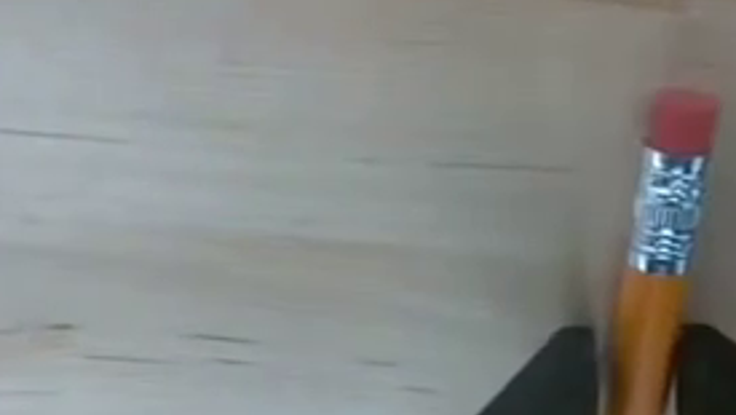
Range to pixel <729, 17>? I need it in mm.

88 millimeters

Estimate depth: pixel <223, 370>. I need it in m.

0.118 meters

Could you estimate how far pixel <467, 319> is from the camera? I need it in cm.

10.9 centimeters

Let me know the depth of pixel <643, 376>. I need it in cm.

10.1 centimeters

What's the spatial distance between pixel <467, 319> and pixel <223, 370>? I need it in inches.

1.3 inches

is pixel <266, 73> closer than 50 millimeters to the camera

no

